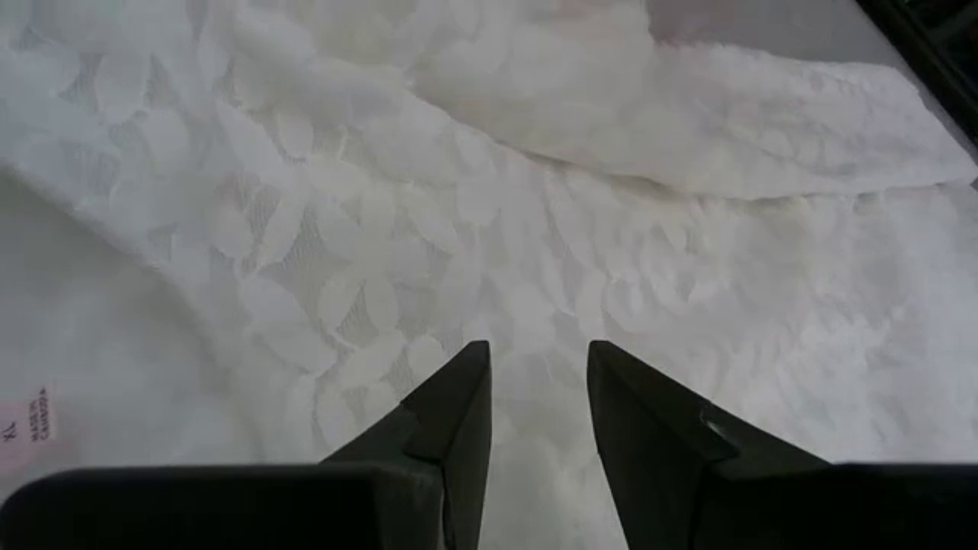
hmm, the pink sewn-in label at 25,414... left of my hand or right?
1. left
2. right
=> 1
